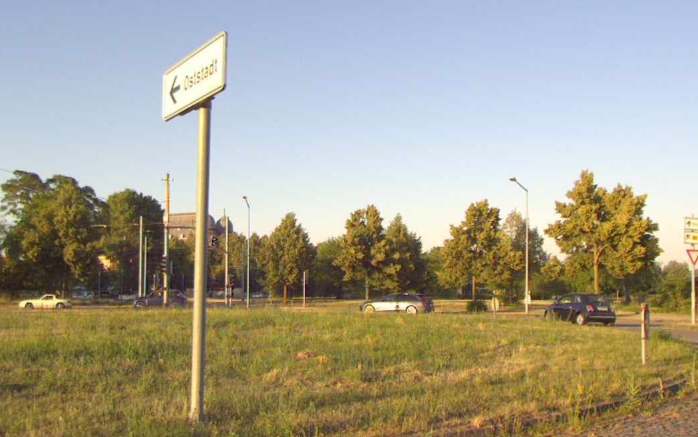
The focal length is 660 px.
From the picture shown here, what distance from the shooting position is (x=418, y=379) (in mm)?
7490

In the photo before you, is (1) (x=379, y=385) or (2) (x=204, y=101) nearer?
(2) (x=204, y=101)

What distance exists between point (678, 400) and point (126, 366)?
6660 millimetres

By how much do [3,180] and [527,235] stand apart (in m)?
53.2

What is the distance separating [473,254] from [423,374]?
1966 inches

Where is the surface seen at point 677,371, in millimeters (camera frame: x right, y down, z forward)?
(4697, 2144, 9954)

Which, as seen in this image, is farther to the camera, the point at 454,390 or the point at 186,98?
the point at 454,390

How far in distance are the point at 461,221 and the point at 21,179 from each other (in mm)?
44168

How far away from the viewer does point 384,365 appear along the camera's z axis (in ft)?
28.9

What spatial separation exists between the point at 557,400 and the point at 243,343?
222 inches

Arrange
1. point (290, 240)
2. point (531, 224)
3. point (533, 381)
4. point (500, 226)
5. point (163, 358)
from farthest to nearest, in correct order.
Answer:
point (290, 240)
point (531, 224)
point (500, 226)
point (163, 358)
point (533, 381)

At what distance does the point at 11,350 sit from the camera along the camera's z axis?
28.9 feet

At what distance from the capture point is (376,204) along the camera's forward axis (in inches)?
2472

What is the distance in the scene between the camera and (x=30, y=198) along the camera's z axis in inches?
2491

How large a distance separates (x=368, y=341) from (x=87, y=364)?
526 cm

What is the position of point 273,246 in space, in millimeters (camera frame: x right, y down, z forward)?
(-8533, 3000, 73072)

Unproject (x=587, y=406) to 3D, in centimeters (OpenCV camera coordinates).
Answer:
(254, 194, 726)

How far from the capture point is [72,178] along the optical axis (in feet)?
222

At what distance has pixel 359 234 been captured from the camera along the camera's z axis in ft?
200

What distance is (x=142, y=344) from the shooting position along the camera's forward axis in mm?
9970

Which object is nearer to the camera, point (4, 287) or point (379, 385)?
point (379, 385)

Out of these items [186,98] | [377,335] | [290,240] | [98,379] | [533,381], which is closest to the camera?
[186,98]

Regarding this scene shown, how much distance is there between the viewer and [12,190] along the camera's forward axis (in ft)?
224
